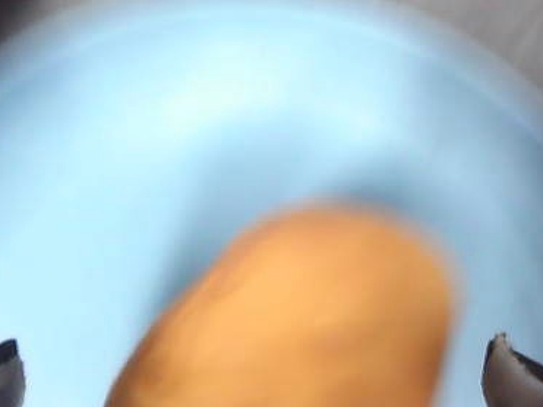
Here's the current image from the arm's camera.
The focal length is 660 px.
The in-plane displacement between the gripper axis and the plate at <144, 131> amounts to 3.1 centimetres to the left and 3.2 centimetres up.
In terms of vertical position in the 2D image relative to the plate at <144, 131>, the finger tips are further down.
